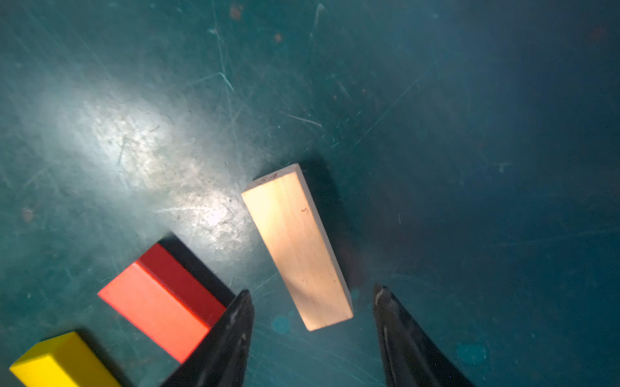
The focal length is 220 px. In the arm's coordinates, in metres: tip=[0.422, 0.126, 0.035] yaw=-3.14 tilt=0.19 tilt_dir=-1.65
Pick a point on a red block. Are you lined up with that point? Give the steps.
Red block: at (153, 293)
Where the gripper would land: (318, 310)
Error right in the picture ~ -0.079 m
Error up in the picture ~ 0.001 m
Picture right, in the arm's axes = (cos(yaw), sin(yaw)) = (cos(-3.14), sin(-3.14)) = (-1.000, -0.002)
Picture up, in the arm's axes = (-sin(yaw), cos(yaw)) = (0.002, -1.000)
Move = error right * picture right + error up * picture up = -0.079 * (-1.000, -0.002) + 0.001 * (0.002, -1.000) = (0.079, -0.001) m
Goal = tip + move = (0.422, 0.126) + (0.079, -0.001) = (0.501, 0.125) m
Distance to move = sqrt(0.079**2 + (-0.001)**2) = 0.079 m
Lined up (within 0.02 m)? 0.079 >= 0.02, so no
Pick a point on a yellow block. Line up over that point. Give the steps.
Yellow block: at (59, 363)
Where the gripper would land: (318, 310)
Error right in the picture ~ -0.143 m
Error up in the picture ~ -0.047 m
Picture right, in the arm's axes = (cos(yaw), sin(yaw)) = (cos(-3.14), sin(-3.14)) = (-1.000, -0.002)
Picture up, in the arm's axes = (-sin(yaw), cos(yaw)) = (0.002, -1.000)
Move = error right * picture right + error up * picture up = -0.143 * (-1.000, -0.002) + (-0.047) * (0.002, -1.000) = (0.143, 0.047) m
Goal = tip + move = (0.422, 0.126) + (0.143, 0.047) = (0.565, 0.173) m
Distance to move = sqrt(0.143**2 + 0.047**2) = 0.151 m
Lined up to begin with (within 0.02 m)? 0.151 >= 0.02, so no
